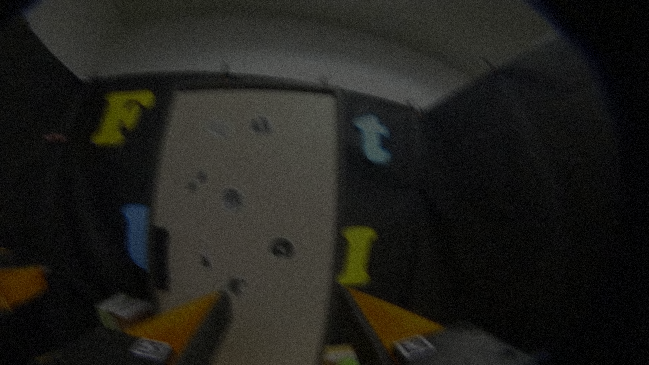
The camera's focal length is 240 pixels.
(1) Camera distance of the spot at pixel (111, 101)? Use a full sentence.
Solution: The spot at pixel (111, 101) lies at roughly 663 mm from the camera.
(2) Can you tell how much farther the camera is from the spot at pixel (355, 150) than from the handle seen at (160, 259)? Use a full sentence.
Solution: The front-to-back separation from the handle seen at (160, 259) back to the spot at pixel (355, 150) is 973 mm.
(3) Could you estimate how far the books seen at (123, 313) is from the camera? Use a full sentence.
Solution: The image puts the books seen at (123, 313) at a depth of 335 mm.
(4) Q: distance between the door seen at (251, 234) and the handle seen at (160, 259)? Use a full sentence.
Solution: The actual distance between the door seen at (251, 234) and the handle seen at (160, 259) is close to 205 mm.
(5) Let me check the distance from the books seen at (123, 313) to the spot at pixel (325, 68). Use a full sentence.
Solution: Taking depth into account, the books seen at (123, 313) and the spot at pixel (325, 68) are 1884 mm apart.
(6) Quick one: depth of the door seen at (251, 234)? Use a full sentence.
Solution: The camera sees the door seen at (251, 234) at a depth of 406 mm.
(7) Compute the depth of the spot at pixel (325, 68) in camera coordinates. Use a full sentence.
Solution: The image puts the spot at pixel (325, 68) at a depth of 1517 mm.
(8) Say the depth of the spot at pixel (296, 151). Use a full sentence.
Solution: The depth at the spot at pixel (296, 151) is 456 mm.
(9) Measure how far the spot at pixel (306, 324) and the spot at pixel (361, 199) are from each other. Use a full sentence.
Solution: The spot at pixel (361, 199) lies at a distance from the spot at pixel (306, 324) of about 946 mm.
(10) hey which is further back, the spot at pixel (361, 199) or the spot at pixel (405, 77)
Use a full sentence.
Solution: Checking the spot at pixel (361, 199) against the spot at pixel (405, 77), the farther from the camera turns out to be the spot at pixel (405, 77).
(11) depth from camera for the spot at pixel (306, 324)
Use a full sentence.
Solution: From the viewpoint of this photo, the spot at pixel (306, 324) is 389 mm away.
